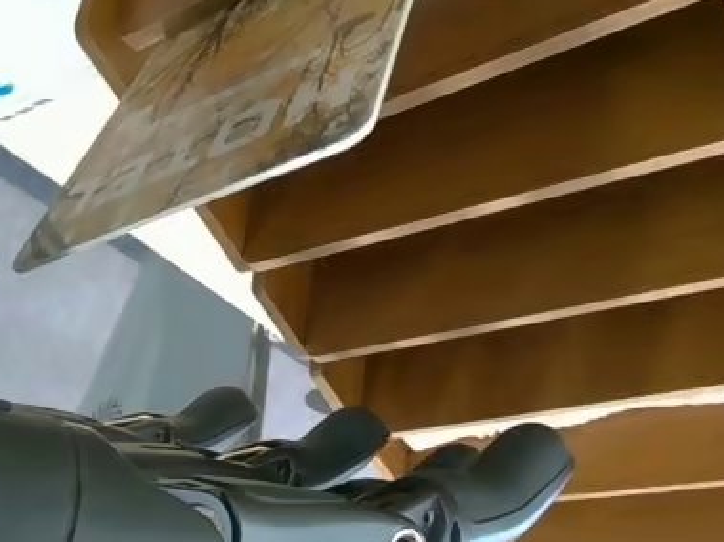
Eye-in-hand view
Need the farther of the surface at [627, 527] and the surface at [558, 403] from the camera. The surface at [627, 527].
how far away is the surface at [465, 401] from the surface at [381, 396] About 0.021 m apart.
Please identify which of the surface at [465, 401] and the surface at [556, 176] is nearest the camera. The surface at [556, 176] is nearer.
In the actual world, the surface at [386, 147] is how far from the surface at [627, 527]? approx 0.111 m
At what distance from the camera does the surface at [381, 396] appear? The surface at [381, 396] sits about 0.193 m away.
